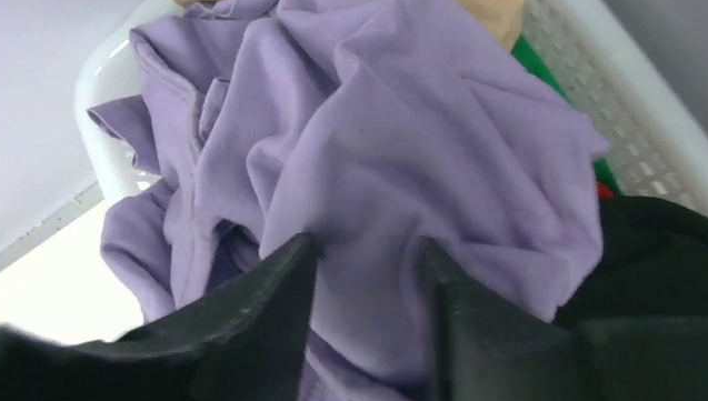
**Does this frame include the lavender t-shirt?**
Yes.

